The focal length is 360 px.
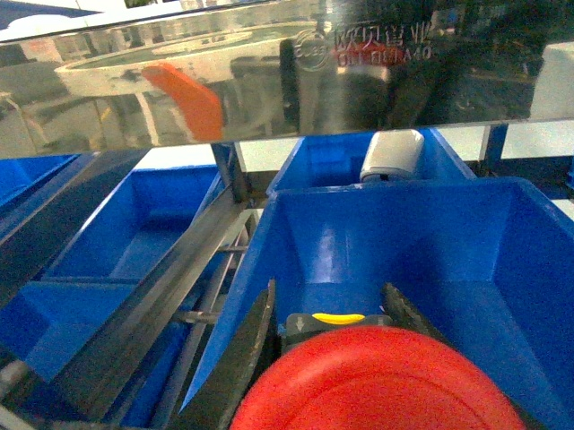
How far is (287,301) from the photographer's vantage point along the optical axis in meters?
0.51

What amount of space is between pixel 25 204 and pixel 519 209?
2.055 feet

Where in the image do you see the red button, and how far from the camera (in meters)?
(378,382), 0.059 meters

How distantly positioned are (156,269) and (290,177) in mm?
305

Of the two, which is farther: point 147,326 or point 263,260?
point 147,326

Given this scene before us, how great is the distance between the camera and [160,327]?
0.60 m

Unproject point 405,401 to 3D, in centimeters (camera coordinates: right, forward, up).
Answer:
(1.9, 6.1, -3.0)

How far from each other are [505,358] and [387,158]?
478 millimetres

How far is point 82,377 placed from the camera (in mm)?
444

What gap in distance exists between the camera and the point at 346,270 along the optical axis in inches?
23.24

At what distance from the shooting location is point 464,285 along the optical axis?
559mm

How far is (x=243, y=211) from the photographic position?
1.03 metres

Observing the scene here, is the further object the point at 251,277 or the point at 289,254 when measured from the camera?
the point at 289,254

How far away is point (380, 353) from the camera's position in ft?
0.21

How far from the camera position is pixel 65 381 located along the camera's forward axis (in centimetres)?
41.6

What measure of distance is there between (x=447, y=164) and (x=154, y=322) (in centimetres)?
59.2

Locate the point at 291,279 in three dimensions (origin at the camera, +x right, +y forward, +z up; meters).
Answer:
(-0.006, 0.536, -0.085)

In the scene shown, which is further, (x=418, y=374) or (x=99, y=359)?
(x=99, y=359)
